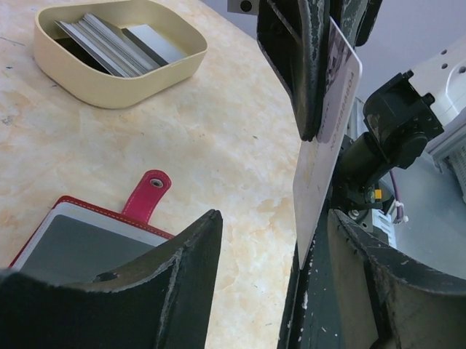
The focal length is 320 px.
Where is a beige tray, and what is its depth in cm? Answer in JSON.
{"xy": [108, 91], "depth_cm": 27.7}
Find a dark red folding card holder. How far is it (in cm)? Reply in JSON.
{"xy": [153, 187], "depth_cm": 23.6}
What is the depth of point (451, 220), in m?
0.576
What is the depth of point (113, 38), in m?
0.311
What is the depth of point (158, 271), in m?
0.075
